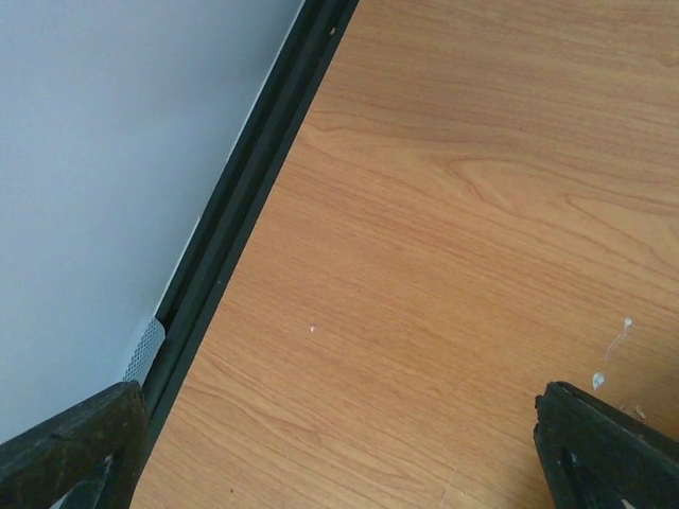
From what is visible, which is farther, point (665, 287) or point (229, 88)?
point (229, 88)

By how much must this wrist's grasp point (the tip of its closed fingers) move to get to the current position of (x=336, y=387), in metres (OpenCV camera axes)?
(-0.001, 0.045, 0.156)

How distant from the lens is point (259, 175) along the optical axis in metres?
0.32

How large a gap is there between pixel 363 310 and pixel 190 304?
0.473 ft

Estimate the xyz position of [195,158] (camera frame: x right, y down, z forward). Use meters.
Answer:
(-0.108, -0.075, 0.320)

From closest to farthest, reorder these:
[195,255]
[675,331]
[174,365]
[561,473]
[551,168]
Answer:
[561,473] < [675,331] < [551,168] < [174,365] < [195,255]

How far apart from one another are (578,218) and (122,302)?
31.2 centimetres

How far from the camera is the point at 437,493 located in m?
0.23

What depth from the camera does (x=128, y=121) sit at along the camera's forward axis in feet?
0.85

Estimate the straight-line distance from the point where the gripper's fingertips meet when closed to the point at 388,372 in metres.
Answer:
0.16

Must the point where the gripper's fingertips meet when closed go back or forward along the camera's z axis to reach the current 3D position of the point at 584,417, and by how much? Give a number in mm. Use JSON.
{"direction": "back", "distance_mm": 20}

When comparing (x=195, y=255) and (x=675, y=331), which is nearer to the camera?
(x=675, y=331)

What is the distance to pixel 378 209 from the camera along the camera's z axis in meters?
0.26

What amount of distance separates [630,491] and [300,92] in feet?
1.01

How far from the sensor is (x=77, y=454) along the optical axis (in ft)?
0.23

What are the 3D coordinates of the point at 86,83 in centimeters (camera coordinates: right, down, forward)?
(-13.8, -9.5, 22.6)

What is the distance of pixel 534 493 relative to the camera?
21.4 centimetres

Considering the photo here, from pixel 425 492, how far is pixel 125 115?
0.930 feet

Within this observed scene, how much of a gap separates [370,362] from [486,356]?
6.6 cm

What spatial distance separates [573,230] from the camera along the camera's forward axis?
23.0 cm

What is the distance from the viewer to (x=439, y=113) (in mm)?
264

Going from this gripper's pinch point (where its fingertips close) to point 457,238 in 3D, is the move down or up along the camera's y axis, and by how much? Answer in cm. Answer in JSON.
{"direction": "up", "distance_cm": 4.5}

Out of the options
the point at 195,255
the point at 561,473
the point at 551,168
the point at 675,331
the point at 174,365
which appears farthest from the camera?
the point at 195,255

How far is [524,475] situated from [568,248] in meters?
0.12

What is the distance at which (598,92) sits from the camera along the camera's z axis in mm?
240

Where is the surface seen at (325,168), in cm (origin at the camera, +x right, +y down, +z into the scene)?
(-0.7, -5.9, 27.9)

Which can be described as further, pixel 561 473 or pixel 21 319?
pixel 21 319
